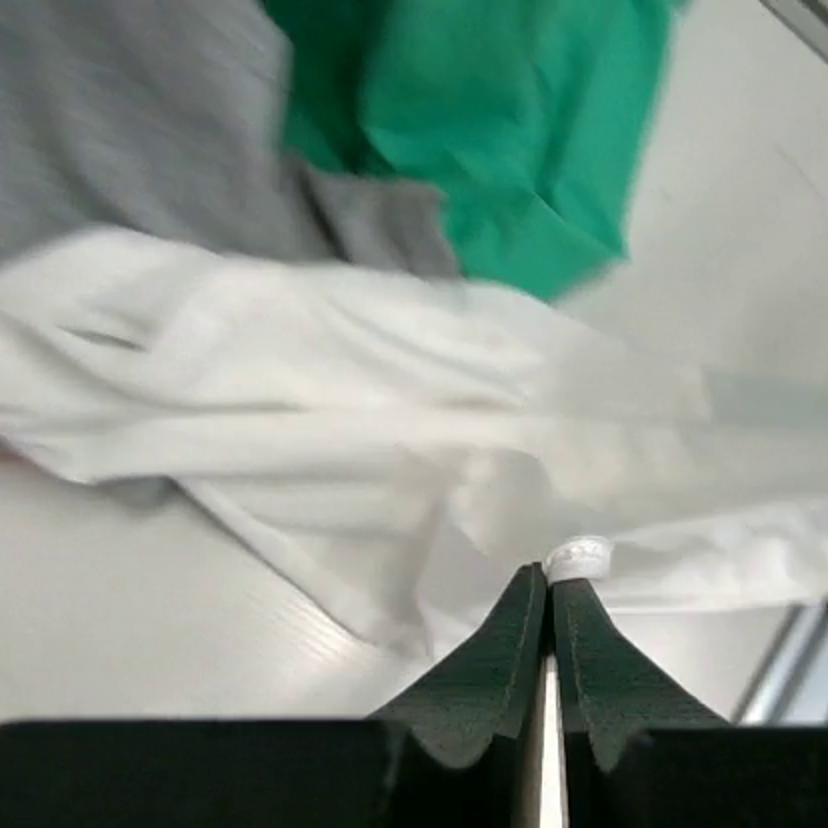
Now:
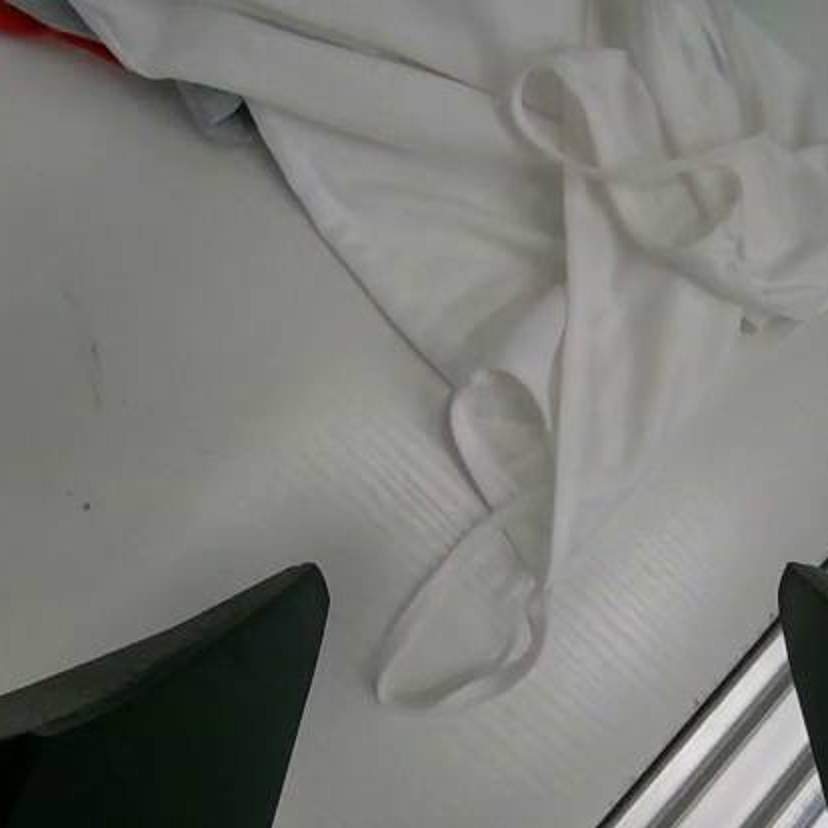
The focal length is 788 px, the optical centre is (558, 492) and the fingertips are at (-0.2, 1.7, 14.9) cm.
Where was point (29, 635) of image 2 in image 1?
out of view
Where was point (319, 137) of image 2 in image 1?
[247, 486]
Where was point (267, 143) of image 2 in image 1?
[200, 501]
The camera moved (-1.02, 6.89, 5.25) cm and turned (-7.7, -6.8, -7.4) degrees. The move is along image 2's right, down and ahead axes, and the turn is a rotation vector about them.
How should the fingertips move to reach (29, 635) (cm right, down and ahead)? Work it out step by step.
Same point in image 1: out of view, so can't triangulate
Estimated depth: about 24.3 cm
Right of the camera: about -16.6 cm
Down from the camera: about 4.5 cm
Offset = (right, down, depth) - fingertips = (-16.6, 4.5, 24.3) - (-0.2, 1.7, 14.9) = (-16.4, 2.8, 9.4) cm
Between the fingers? no
